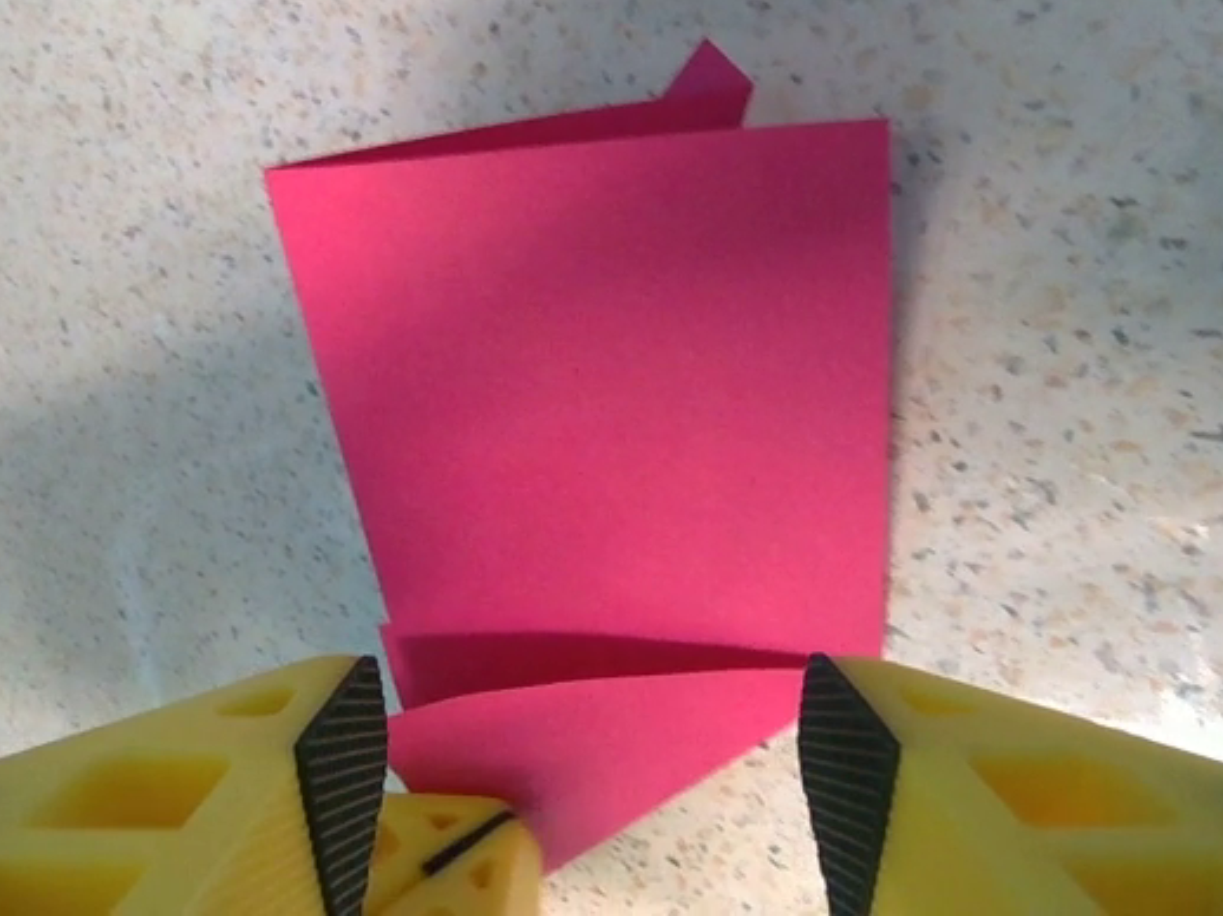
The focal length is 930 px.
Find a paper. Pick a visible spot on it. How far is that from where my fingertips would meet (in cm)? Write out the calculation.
Where the fingertips would meet: pixel (593, 702), depth ≈ 9.3 cm
Paper: pixel (600, 326), depth ≈ 13.6 cm
Ahead = object depth - fingertip depth = 13.6 - 9.3 = 4.3 cm
Right of the fingertips ≈ 0.2 cm
Down from the fingertips ≈ -3.9 cm
Distance = sqrt(ahead^2 + right^2 + down^2) = sqrt(4.3^2 + 0.2^2 + (-3.9)^2) = 5.8 cm
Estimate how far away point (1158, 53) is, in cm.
12.0
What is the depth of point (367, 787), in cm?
8.6
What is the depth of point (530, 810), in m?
0.19
